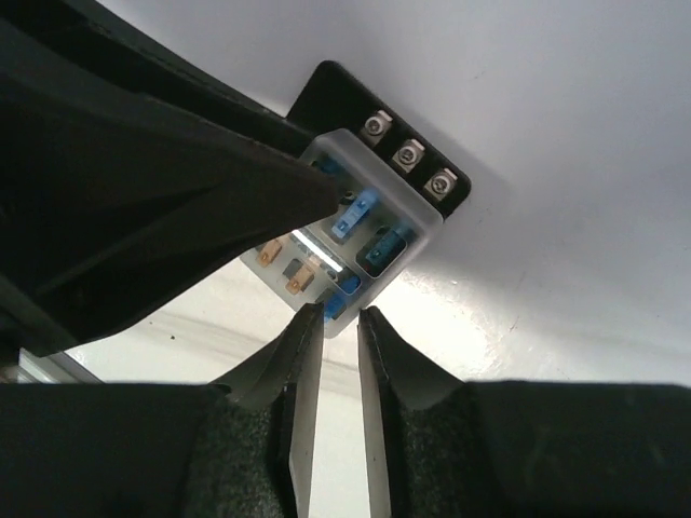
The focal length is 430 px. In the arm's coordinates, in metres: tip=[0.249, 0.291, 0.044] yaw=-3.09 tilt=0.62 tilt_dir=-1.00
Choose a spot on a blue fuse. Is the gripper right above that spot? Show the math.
Blue fuse: pixel (368, 199)
Spot straight below the gripper: (335, 309)
Error right in the image ≈ 0.010 m
Error up in the image ≈ 0.040 m
Image right, in the arm's axes = (cos(yaw), sin(yaw)) = (cos(-3.09), sin(-3.09)) = (-0.999, -0.052)
Image up, in the arm's axes = (-sin(yaw), cos(yaw)) = (0.052, -0.999)
Move = error right × image right + error up × image up = 0.010 × (-0.999, -0.052) + 0.040 × (0.052, -0.999) = (-0.008, -0.040) m
Goal = tip + move = (0.249, 0.291) + (-0.008, -0.040) = (0.241, 0.251) m
Distance to move = √((-0.008)² + (-0.040)²) = 0.041 m
Lined up (within 0.02 m)? 0.041 ≥ 0.02, so no
